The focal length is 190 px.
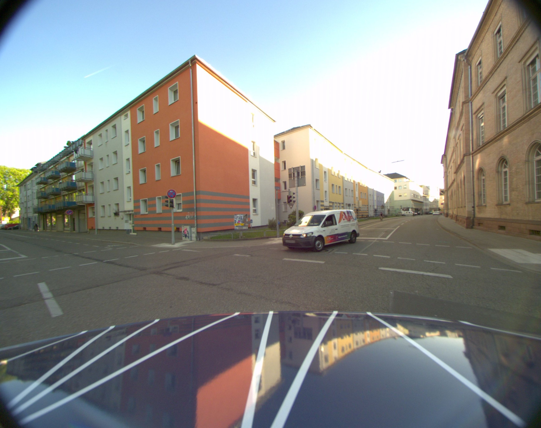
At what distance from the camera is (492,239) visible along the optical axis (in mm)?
10022

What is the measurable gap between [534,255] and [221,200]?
15.5 m

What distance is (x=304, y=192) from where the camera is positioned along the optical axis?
23668mm

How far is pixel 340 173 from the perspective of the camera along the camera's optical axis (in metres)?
32.3

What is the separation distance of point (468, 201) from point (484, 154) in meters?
3.85

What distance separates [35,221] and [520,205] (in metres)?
76.7

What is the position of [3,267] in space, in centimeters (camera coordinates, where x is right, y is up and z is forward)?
(-1087, -208, 771)

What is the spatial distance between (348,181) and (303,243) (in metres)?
30.9

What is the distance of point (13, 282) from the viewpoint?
5663 millimetres

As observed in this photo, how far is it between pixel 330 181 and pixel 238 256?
23161 millimetres

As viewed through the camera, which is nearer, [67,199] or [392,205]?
[67,199]

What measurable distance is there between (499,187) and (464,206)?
677 cm

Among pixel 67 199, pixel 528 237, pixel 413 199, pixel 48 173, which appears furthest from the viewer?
pixel 413 199

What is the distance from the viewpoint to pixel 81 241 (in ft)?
57.1

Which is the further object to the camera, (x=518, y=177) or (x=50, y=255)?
(x=50, y=255)

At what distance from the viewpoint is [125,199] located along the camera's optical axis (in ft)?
62.2

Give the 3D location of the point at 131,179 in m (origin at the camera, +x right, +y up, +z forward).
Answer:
(-13.38, 3.49, 18.14)

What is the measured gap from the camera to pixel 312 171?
23.4 m

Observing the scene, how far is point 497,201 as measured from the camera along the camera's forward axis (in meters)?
11.8

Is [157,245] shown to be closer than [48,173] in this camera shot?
Yes

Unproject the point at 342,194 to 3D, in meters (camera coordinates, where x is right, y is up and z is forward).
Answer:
(12.06, 3.62, 32.39)

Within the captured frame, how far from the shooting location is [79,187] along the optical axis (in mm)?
27102

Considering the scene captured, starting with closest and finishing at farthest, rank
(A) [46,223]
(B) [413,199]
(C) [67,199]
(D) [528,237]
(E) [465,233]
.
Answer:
(D) [528,237] → (E) [465,233] → (C) [67,199] → (A) [46,223] → (B) [413,199]
